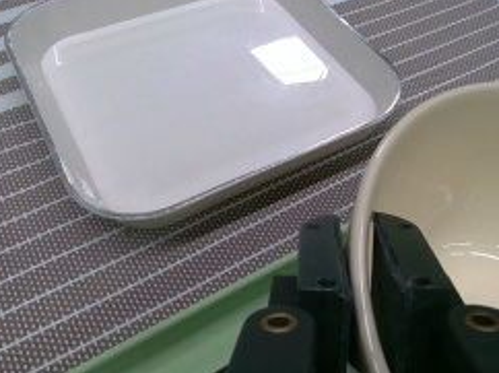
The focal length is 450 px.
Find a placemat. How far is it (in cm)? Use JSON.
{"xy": [19, 283], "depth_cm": 16.0}
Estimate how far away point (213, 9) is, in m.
0.257
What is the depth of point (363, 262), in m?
0.086
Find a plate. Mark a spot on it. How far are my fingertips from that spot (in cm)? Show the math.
Where the fingertips would meet: at (348, 256), depth ≈ 11.4 cm
Plate: at (201, 83), depth ≈ 22.3 cm
Forward = object depth − fingertip depth = 22.3 − 11.4 = 10.9 cm
Right of the fingertips ≈ -6.4 cm
Down from the fingertips ≈ -7.9 cm
Distance = √(forward² + right² + down²) = √(10.9² + (-6.4)² + (-7.9)²) = 14.9 cm
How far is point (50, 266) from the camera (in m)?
0.165
